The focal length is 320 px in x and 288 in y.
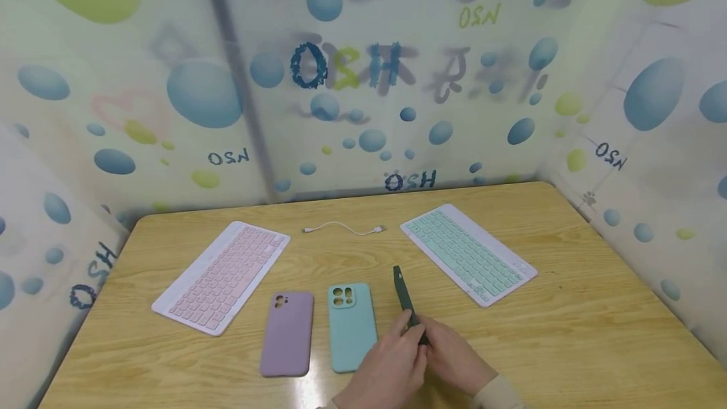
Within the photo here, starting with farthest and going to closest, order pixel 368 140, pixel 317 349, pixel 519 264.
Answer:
pixel 368 140, pixel 519 264, pixel 317 349

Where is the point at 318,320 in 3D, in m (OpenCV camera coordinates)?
(-0.076, 0.215, 0.527)

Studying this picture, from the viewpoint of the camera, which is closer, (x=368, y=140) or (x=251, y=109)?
(x=251, y=109)

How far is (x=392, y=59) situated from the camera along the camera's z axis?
0.570m

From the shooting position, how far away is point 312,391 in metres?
0.450

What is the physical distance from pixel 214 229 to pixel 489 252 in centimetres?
57.2

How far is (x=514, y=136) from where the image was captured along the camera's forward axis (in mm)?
723

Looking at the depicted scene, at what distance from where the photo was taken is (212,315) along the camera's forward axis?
1.738ft

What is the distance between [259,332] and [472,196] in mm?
578

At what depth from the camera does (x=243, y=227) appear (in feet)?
2.220

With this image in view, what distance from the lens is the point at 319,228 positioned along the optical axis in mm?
682

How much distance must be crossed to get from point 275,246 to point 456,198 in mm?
447

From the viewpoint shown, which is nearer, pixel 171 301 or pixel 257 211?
pixel 171 301

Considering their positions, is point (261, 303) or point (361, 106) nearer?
point (261, 303)

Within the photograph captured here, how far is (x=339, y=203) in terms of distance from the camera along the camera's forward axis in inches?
29.84

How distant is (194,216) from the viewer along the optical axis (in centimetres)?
71.5

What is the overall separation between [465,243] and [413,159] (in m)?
0.239

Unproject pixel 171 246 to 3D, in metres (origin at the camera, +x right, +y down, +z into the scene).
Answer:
(-0.391, 0.095, 0.634)

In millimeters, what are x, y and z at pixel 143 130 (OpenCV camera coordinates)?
(-399, -150, 564)

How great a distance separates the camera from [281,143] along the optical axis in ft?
2.147

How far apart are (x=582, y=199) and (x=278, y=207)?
0.691m

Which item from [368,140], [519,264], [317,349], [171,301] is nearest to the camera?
[317,349]

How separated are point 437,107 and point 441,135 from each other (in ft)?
0.247
